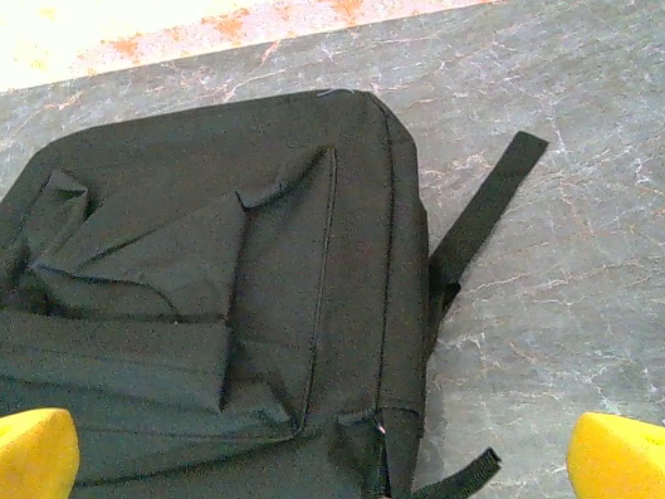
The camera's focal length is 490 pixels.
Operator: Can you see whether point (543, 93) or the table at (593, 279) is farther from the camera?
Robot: point (543, 93)
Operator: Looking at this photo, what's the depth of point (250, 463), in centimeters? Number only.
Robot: 23.2
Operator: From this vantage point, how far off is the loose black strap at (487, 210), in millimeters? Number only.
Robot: 379
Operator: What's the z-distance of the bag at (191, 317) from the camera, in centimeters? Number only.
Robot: 26.4
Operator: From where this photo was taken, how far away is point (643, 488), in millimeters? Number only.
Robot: 75
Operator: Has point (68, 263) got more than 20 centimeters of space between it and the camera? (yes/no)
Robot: yes
